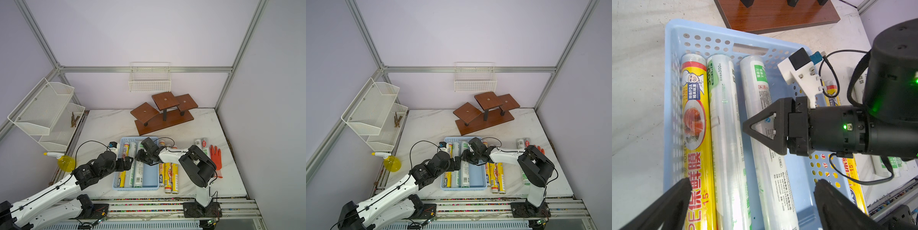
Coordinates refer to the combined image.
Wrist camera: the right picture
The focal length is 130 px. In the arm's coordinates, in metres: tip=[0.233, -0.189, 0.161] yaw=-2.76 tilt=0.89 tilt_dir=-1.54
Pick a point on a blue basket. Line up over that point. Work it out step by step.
Blue basket: pixel (667, 119)
Where the gripper would land: (727, 175)
Error right in the picture: about -0.078 m
Error up in the picture: about 0.056 m
Picture right, in the arm's axes = (cos(yaw), sin(yaw)) = (cos(-2.76), sin(-2.76)) = (-0.928, -0.372)
Picture up, in the arm's axes = (-sin(yaw), cos(yaw)) = (0.372, -0.928)
Move = error right * picture right + error up * picture up = -0.078 * (-0.928, -0.372) + 0.056 * (0.372, -0.928) = (0.093, -0.023) m
Goal = tip + move = (0.233, -0.189) + (0.093, -0.023) = (0.326, -0.212) m
Length of the move = sqrt(0.093^2 + (-0.023)^2) = 0.096 m
Lined up already (within 0.02 m)? 0.096 >= 0.02, so no
